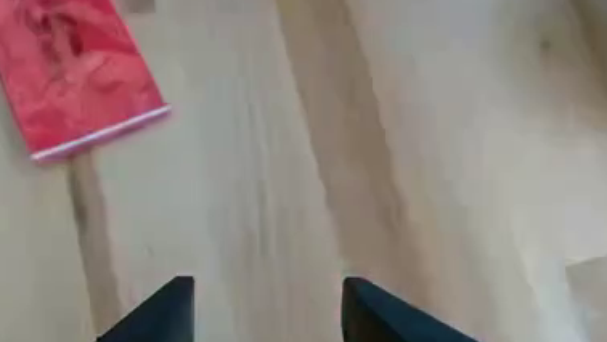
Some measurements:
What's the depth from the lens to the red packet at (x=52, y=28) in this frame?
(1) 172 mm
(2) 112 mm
1
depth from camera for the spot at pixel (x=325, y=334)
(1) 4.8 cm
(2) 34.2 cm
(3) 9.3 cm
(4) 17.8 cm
4
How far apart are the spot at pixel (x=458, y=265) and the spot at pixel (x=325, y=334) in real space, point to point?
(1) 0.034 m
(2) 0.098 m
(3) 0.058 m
3
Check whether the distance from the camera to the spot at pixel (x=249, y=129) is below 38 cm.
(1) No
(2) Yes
2
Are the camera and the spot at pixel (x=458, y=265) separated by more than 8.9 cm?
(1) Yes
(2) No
1
